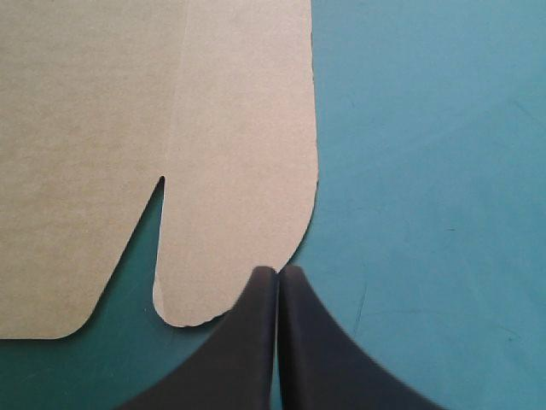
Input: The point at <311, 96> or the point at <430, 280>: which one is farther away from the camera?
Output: the point at <311, 96>
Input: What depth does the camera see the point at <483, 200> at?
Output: 247mm
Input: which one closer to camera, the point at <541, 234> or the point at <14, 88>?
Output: the point at <541, 234>
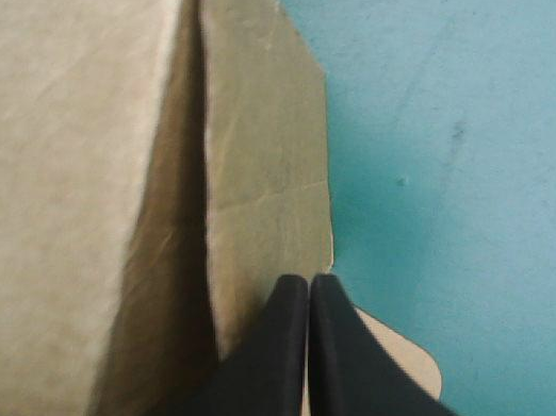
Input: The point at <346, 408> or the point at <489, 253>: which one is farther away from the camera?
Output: the point at <489, 253>
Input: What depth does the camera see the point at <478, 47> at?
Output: 251mm
